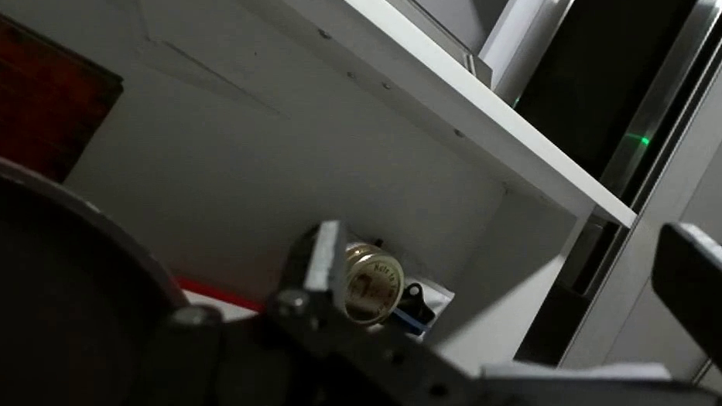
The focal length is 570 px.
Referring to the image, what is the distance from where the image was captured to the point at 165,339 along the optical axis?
105 mm

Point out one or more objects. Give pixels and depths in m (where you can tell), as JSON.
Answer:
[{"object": "pan", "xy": [12, 285]}, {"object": "jar", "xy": [374, 285], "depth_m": 0.574}]

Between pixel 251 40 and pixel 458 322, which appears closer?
pixel 251 40

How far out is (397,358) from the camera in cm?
9.2

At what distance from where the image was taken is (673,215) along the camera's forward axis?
0.624 metres

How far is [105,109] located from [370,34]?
0.201 m

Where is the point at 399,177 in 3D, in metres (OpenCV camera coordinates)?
(0.041, -0.027, 0.587)

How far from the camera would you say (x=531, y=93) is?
92.4cm

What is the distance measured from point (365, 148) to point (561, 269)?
268mm

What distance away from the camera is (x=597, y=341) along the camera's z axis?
64.4 cm

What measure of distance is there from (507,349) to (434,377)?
0.585 meters

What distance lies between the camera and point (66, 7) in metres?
0.389

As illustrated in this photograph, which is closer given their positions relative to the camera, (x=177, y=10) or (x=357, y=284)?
(x=177, y=10)

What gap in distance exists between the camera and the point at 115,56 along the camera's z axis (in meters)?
0.414

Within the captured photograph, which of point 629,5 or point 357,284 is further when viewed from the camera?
point 629,5

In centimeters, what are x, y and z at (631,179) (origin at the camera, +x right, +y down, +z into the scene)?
(34.0, -2.9, 69.5)

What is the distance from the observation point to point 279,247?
1.782 feet

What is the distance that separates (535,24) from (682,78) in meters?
0.335
